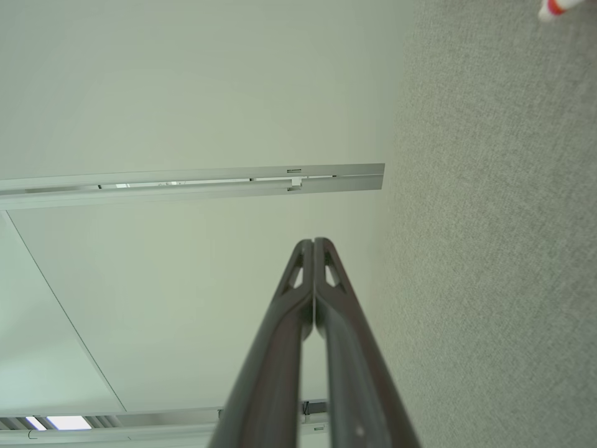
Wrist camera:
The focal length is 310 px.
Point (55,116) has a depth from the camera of 68.2 cm.
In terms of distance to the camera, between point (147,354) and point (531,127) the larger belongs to point (147,354).
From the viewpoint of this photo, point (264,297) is 98.3 cm away.
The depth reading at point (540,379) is 15.5 cm.
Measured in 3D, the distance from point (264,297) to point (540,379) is 87.4 cm.
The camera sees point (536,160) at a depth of 14.9 cm.
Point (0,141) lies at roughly 70.4 cm from the camera.
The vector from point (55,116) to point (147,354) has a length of 84.2 cm.
